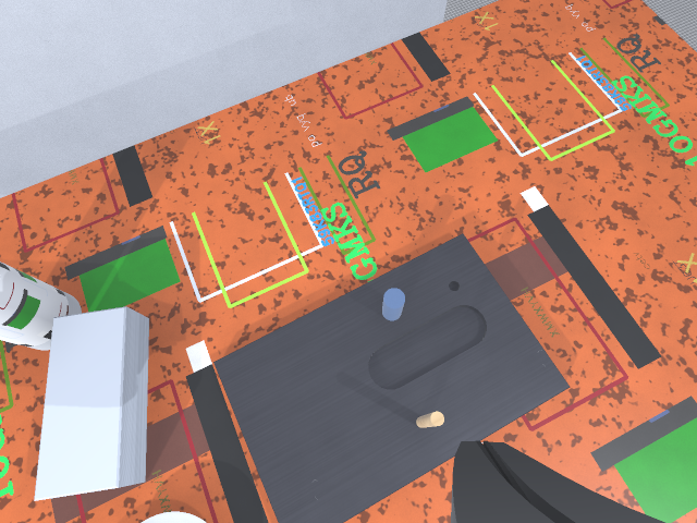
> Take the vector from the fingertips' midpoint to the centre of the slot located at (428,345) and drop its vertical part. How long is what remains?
Approximately 0.07 metres.
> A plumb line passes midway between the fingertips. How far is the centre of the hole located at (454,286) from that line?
Approximately 0.11 metres.
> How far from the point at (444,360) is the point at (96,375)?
Approximately 0.22 metres.
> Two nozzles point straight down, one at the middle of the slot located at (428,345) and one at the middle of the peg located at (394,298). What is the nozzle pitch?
Approximately 0.03 metres.
